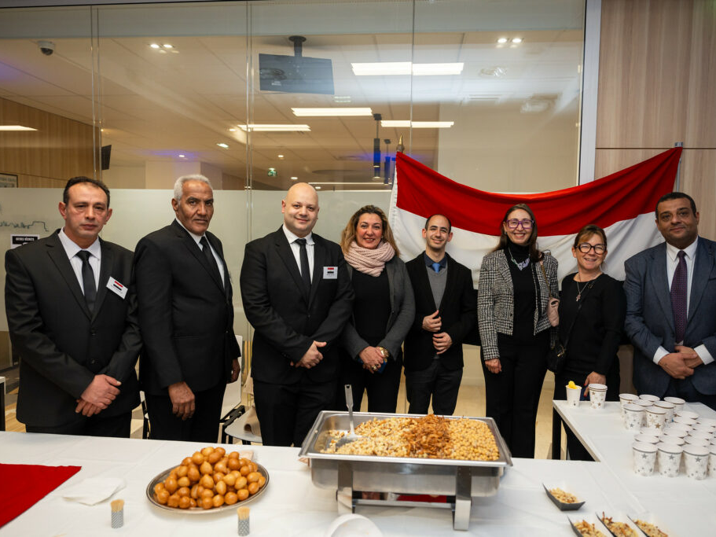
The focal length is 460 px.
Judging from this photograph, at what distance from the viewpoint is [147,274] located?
237 centimetres

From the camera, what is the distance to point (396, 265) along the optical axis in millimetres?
3006

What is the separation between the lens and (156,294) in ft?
7.73

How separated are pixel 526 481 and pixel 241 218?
119 inches

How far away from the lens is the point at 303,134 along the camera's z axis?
386 centimetres

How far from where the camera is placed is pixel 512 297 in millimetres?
2905

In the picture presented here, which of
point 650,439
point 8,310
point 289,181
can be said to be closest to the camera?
point 650,439

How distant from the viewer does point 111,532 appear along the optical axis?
133 centimetres

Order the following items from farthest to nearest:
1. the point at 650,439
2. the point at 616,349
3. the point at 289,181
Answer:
the point at 289,181 > the point at 616,349 > the point at 650,439

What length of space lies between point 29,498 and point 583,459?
2225 millimetres

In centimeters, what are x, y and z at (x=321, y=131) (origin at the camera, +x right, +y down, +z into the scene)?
(-30, -113, 385)

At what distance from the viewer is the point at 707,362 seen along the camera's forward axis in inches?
102

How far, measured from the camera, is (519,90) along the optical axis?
12.0 feet

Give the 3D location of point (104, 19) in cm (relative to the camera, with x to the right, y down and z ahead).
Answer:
(-214, -211, 401)

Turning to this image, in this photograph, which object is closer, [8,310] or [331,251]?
[8,310]

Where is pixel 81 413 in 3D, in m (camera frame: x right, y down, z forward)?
(-1.26, 0.66, 2.16)

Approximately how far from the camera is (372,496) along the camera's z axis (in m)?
1.45

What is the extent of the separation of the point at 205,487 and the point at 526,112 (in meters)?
3.45

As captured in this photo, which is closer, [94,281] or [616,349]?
[94,281]

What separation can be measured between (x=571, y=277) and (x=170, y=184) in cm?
325

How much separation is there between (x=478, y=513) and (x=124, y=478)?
1188 mm

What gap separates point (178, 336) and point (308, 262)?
31.1 inches
